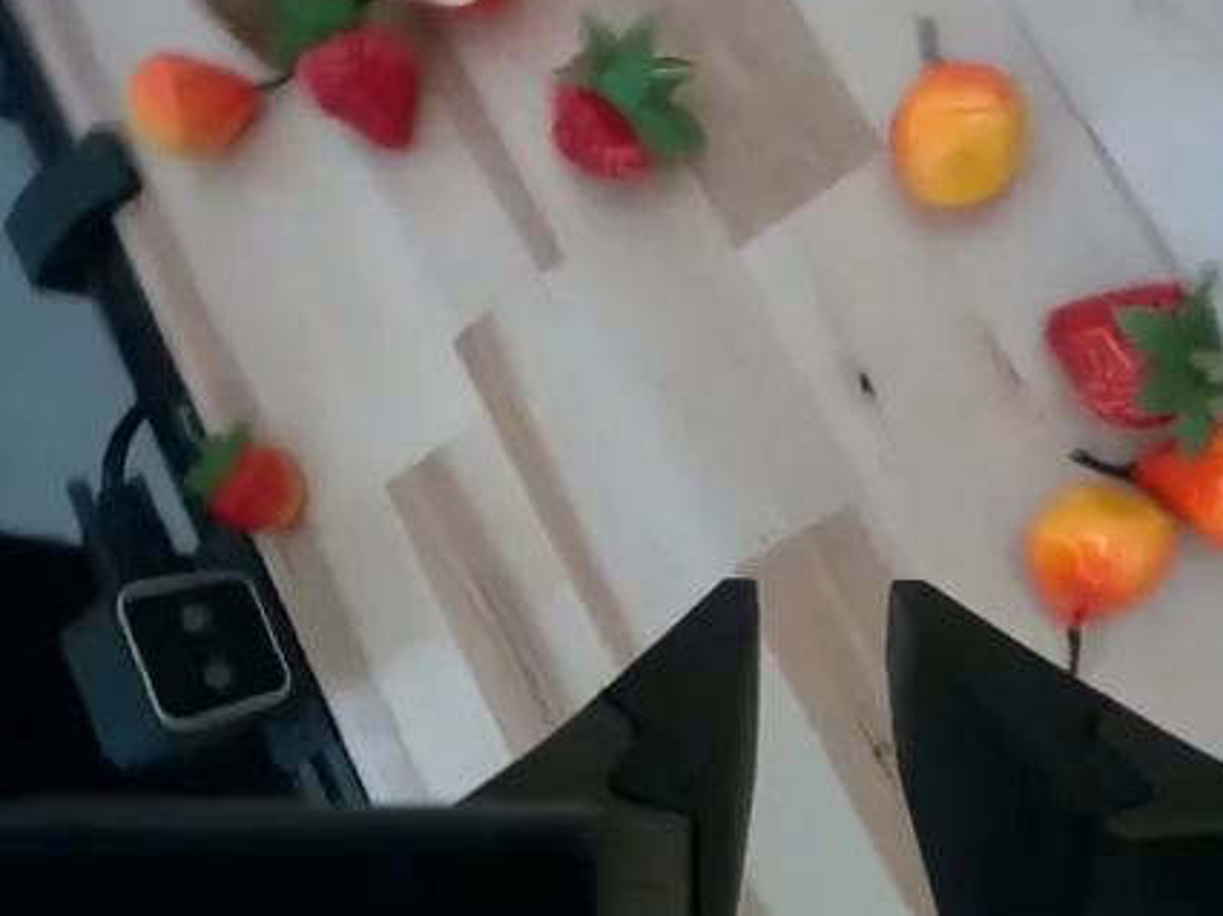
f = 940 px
Operator: Estimate the distance that separates the strawberry seen at (624, 127) and the small orange fruit seen at (1100, 535). Use inches. Format: JSON
Robot: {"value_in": 5.9}
Operator: Not the length, the width: how wide is the small orange fruit seen at (1100, 535)? Use inches. Format: JSON
Robot: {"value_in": 1.2}
